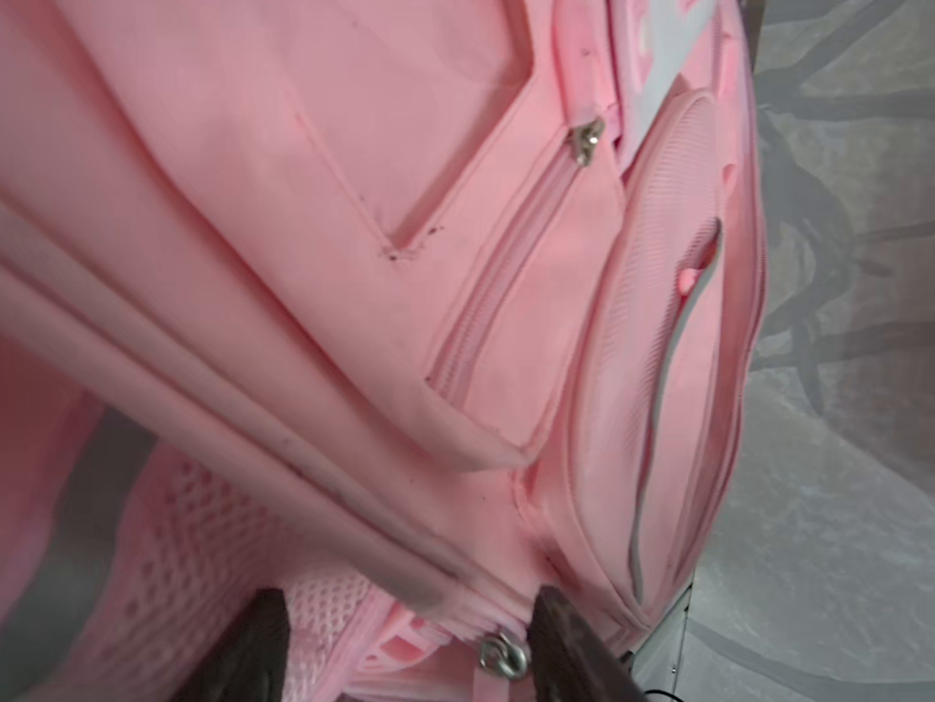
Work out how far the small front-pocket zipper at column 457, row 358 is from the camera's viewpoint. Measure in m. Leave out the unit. 0.10
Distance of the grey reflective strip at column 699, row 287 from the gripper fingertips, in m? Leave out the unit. 0.20
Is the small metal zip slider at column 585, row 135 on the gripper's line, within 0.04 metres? no
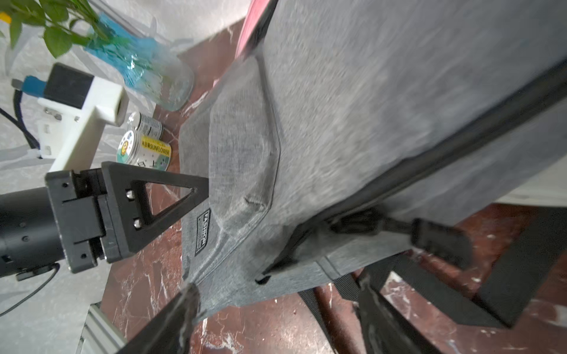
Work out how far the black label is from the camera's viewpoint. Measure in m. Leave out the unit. 0.21
